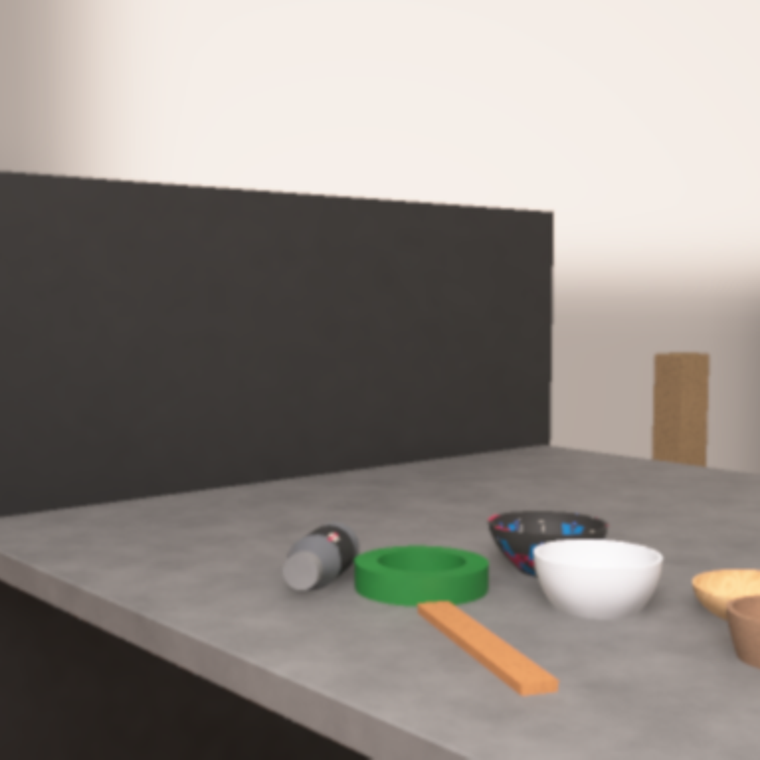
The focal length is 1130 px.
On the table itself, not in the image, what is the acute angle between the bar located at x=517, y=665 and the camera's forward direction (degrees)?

18

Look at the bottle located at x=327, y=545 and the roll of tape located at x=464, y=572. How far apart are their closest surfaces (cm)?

0.8

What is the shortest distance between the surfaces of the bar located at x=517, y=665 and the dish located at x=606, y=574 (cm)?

7.3

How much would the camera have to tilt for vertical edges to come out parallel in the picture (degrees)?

5

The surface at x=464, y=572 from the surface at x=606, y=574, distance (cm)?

12.1

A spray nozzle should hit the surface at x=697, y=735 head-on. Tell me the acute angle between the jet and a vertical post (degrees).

0

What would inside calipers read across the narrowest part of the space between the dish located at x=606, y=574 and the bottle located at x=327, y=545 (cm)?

16.4

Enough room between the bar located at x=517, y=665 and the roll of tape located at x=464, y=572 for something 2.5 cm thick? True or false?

False

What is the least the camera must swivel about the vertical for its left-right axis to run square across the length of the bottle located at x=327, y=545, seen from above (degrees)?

15

